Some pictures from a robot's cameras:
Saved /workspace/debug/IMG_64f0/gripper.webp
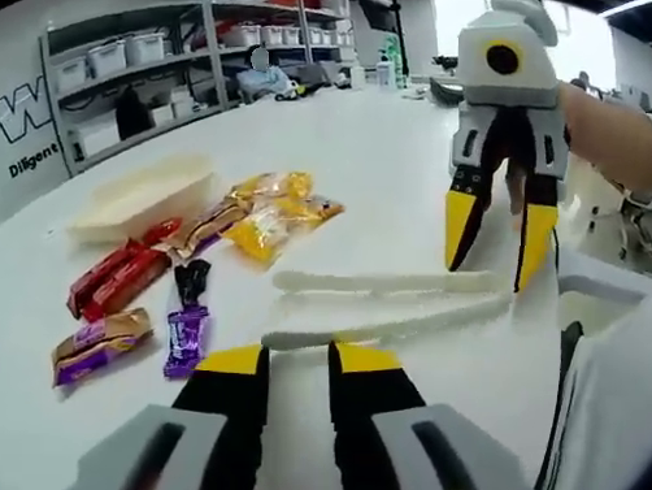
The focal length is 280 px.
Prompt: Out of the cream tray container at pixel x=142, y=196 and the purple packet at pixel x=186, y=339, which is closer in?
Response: The purple packet

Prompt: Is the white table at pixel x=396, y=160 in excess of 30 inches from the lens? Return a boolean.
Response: False

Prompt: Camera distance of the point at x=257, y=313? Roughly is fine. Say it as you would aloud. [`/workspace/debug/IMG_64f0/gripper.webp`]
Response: Six inches

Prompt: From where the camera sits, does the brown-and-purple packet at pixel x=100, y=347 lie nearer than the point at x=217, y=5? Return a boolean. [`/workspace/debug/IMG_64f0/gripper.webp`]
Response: True

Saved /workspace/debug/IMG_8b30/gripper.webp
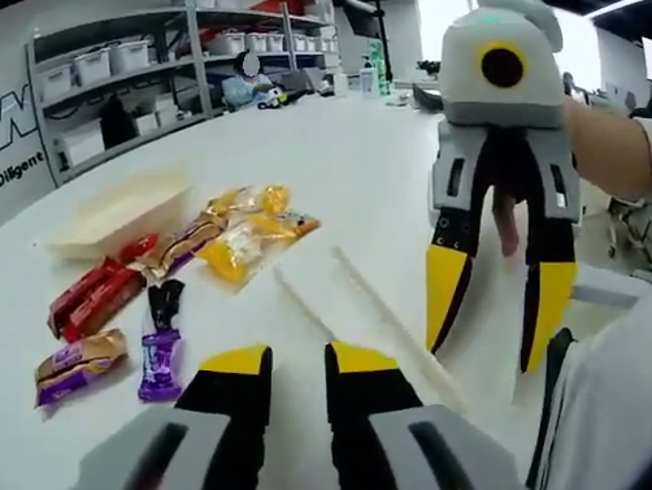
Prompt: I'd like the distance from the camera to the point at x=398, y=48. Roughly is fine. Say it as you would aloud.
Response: One hundred fifty-two inches

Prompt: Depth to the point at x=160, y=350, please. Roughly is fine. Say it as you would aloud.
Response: Five inches

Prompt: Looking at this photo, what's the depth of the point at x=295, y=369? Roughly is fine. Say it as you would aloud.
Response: Five inches

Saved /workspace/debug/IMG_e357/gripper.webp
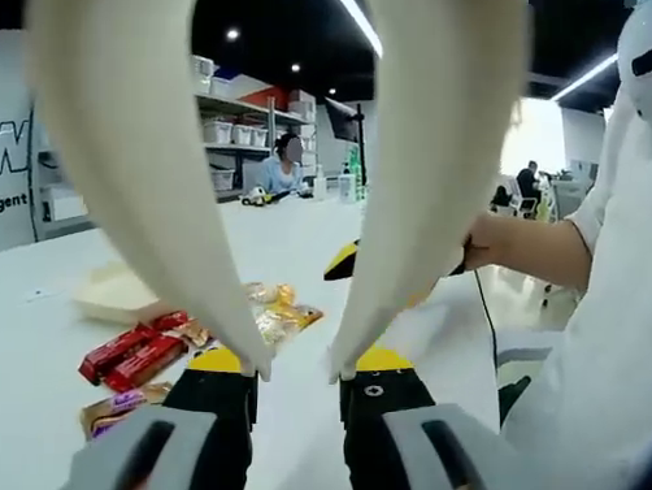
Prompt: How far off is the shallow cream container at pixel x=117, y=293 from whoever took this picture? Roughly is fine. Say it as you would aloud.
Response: Twelve inches

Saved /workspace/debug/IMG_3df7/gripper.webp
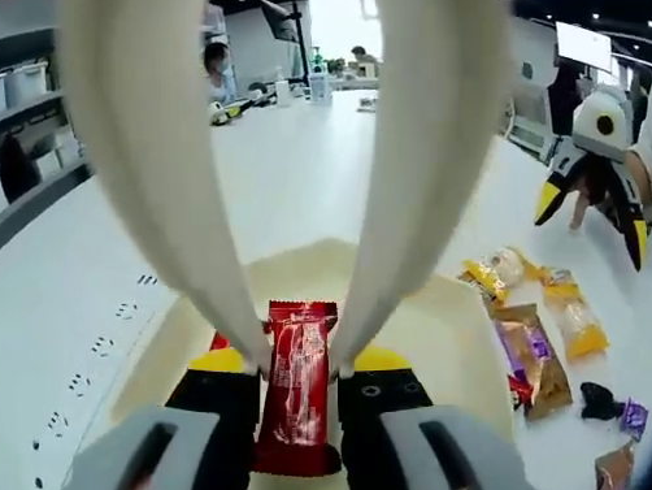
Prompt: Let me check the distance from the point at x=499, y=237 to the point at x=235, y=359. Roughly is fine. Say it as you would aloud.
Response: Ten inches

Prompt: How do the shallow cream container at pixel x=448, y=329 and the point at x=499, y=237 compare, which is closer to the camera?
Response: The shallow cream container at pixel x=448, y=329

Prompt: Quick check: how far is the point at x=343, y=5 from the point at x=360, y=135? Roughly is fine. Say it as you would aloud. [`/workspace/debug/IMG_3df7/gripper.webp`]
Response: One hundred seventy-three inches

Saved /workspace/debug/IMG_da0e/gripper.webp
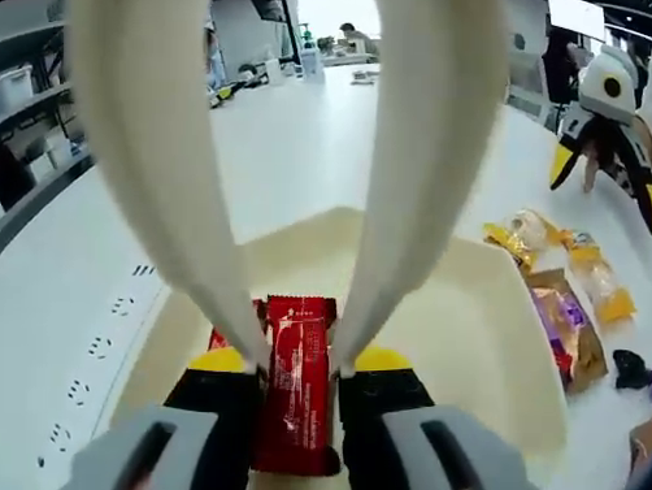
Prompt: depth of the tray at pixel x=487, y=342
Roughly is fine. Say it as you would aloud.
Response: Five inches

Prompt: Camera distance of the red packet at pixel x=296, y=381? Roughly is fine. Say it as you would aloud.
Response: Four inches

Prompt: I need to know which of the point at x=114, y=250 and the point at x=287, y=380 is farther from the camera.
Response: The point at x=114, y=250

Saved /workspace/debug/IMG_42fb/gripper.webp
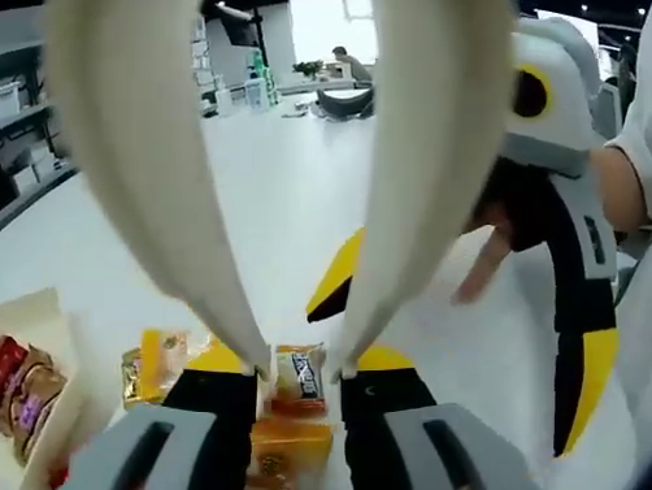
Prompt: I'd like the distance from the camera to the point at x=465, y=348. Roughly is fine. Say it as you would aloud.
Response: Five inches

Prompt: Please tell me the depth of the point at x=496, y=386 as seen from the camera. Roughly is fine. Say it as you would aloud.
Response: Four inches

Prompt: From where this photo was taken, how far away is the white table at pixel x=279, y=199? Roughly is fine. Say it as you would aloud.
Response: Twelve inches

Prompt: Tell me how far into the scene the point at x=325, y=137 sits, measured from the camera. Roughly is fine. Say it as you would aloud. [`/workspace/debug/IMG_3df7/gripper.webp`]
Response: Twenty-three inches

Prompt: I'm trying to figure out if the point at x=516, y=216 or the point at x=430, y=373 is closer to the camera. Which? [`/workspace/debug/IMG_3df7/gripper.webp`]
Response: The point at x=430, y=373

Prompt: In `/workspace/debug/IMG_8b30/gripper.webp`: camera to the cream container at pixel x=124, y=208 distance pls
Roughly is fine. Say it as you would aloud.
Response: Twelve inches

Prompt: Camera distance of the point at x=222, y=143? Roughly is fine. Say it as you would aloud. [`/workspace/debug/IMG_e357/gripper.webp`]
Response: One hundred nine inches

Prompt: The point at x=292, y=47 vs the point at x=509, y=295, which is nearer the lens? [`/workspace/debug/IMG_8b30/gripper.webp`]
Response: The point at x=509, y=295

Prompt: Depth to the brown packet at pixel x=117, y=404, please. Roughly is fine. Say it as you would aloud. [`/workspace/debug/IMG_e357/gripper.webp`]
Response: Five inches

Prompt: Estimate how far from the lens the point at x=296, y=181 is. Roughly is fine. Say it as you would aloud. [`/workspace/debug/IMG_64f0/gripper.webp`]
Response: Eleven inches

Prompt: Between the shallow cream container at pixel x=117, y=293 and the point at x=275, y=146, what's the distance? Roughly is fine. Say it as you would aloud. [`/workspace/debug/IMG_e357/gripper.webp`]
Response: Ninety-four inches

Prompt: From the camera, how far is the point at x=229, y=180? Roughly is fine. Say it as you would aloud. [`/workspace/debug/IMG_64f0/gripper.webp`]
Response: Thirteen inches

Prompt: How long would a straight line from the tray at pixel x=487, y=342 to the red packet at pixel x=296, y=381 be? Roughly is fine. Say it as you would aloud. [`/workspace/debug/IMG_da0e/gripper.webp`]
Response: Four inches

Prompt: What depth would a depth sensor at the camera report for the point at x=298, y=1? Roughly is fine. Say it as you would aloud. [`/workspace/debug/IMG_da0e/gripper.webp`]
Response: One hundred sixteen inches

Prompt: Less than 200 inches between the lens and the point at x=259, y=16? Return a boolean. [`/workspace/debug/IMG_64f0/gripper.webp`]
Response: True

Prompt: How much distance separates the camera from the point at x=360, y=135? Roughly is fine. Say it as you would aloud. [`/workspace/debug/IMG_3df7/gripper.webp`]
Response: Twenty-two inches

